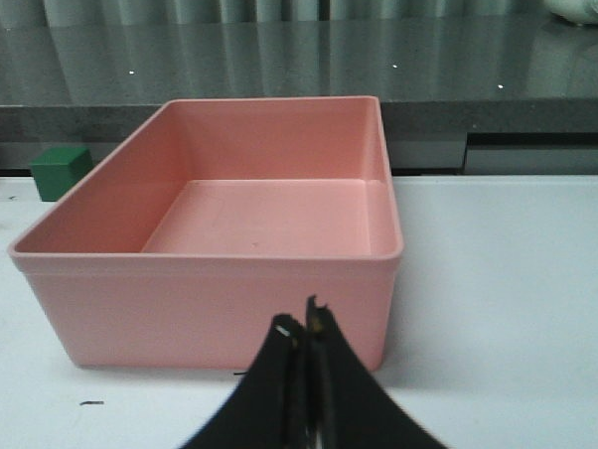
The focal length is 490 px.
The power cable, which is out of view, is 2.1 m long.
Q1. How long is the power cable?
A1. 2.1 m

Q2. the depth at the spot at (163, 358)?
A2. about 33.8 cm

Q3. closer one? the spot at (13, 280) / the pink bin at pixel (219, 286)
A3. the pink bin at pixel (219, 286)

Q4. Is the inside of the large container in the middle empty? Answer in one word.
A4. Yes

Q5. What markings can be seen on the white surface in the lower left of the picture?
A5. There is a short dark mark on the white surface.

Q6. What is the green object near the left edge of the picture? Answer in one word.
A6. Block

